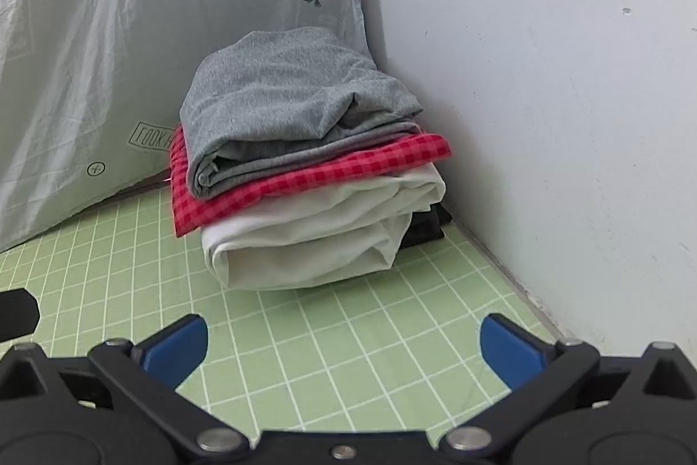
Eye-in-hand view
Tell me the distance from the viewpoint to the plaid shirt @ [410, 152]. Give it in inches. ~14.7 inches.
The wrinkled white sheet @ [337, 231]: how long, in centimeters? ~21.0 centimeters.
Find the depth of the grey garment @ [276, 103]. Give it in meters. ~0.410 meters.
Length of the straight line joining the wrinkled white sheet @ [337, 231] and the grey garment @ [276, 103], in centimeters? ~14.1 centimeters.
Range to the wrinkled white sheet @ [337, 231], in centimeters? ~39.8 centimeters.
